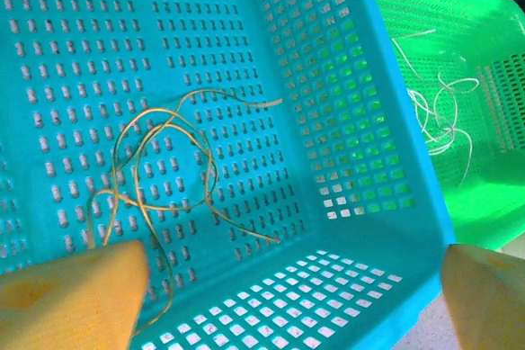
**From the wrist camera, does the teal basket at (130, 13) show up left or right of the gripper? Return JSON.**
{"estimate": "left"}

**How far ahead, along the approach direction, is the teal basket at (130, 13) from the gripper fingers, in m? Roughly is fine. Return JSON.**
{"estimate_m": 0.20}

